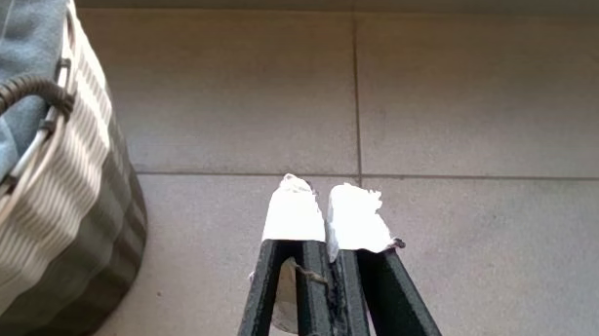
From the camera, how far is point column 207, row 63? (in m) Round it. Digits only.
0.83
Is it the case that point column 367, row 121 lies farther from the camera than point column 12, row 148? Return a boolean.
true
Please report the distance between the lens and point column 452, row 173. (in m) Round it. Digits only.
0.77
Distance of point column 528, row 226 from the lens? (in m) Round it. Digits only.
0.75
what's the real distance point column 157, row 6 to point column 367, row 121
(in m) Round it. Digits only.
0.32
